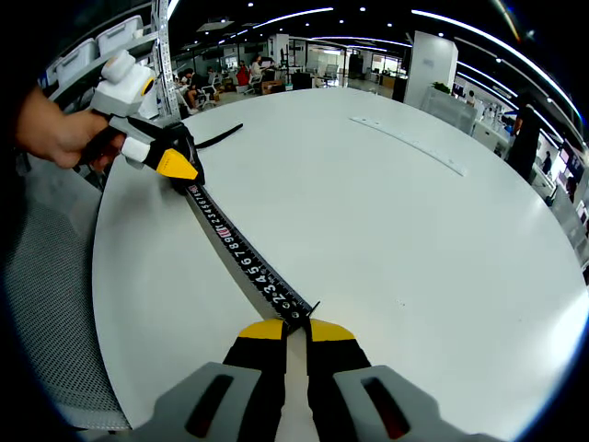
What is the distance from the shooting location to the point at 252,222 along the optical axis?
0.19m

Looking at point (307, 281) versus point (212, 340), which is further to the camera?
point (307, 281)

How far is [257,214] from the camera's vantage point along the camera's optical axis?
196 mm

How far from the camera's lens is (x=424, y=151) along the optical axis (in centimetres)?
31.7

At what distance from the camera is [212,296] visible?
0.14 metres

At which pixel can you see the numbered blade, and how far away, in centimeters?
(241,261), 15.0 centimeters

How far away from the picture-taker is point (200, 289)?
0.14m

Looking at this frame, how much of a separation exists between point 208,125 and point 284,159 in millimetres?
300

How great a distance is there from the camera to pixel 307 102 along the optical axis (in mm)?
526

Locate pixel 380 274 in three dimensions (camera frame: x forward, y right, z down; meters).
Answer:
(0.150, 0.070, 0.038)

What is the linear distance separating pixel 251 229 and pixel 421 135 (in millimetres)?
483

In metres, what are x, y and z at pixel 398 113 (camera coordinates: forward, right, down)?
(0.526, 0.355, -0.403)

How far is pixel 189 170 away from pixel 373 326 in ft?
0.77

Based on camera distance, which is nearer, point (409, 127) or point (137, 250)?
point (137, 250)

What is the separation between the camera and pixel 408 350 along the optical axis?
106 millimetres

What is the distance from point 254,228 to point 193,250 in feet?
0.21

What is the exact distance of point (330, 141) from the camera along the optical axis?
314 mm

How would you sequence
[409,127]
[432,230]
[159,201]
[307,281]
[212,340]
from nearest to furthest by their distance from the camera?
[212,340], [307,281], [432,230], [159,201], [409,127]
